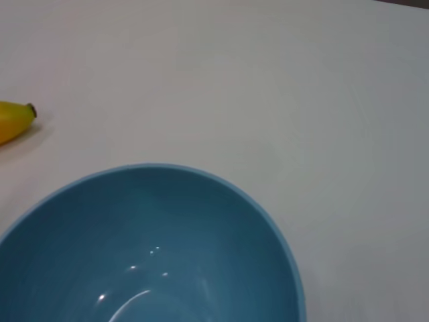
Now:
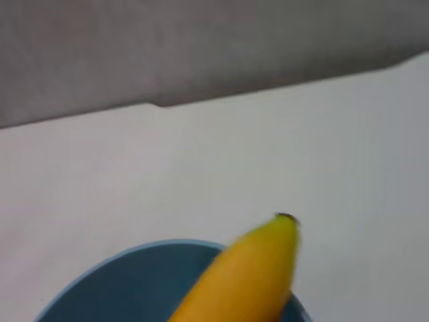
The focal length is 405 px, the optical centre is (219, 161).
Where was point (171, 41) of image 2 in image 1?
out of view
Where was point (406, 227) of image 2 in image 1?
out of view
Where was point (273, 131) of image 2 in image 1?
[314, 29]
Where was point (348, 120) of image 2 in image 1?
[402, 45]
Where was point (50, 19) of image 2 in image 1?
out of view
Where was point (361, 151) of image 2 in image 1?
[408, 82]
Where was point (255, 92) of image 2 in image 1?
out of view
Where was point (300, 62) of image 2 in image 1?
out of view
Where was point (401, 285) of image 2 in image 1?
[417, 231]
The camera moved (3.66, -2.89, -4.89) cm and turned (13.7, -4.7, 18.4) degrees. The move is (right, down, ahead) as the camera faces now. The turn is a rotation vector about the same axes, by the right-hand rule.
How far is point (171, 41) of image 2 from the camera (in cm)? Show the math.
Match in image 1: out of view, so can't triangulate
Estimated depth ~ 57.5 cm
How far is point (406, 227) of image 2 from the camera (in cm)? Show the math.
Match in image 1: out of view, so can't triangulate
Estimated depth ~ 32.1 cm
